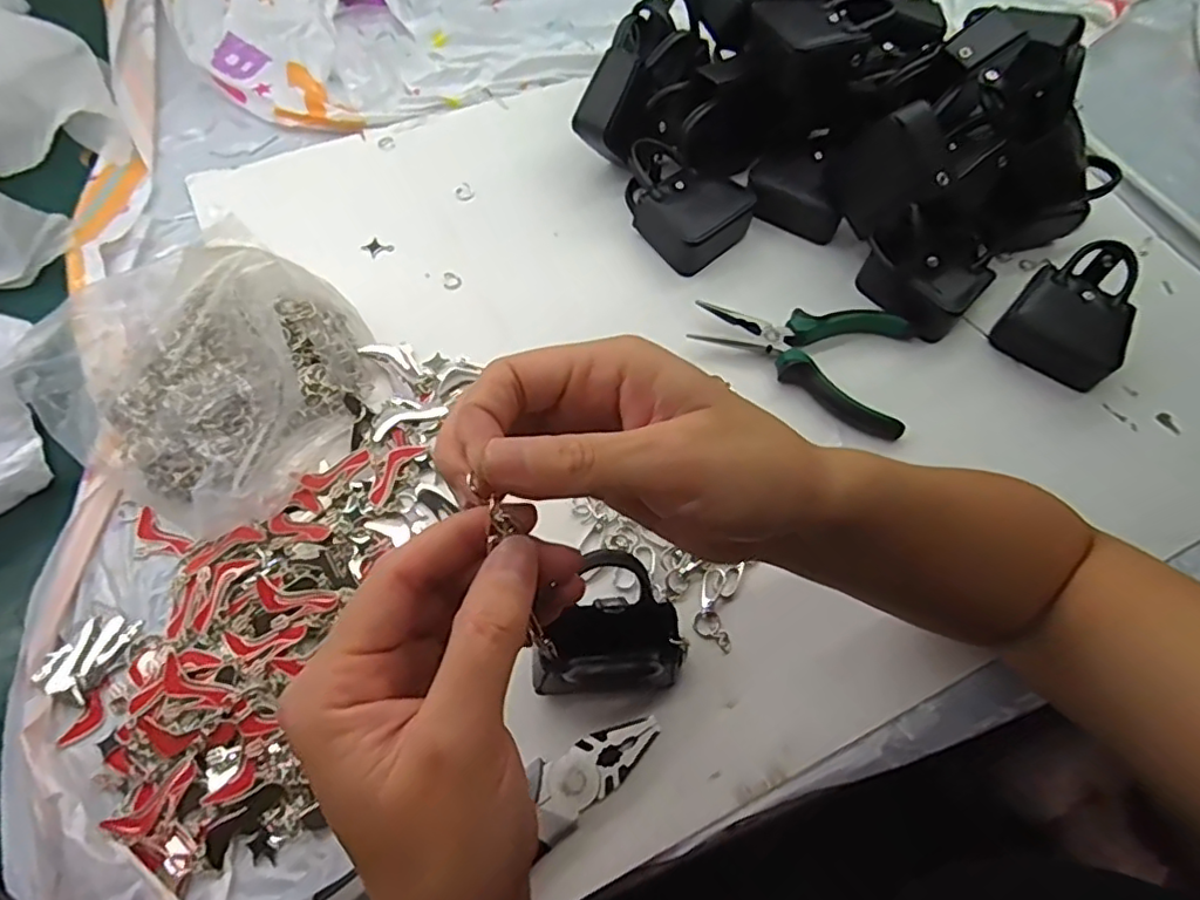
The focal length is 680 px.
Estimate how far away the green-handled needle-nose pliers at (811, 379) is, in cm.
47.3
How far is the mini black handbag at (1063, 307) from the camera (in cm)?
49.1
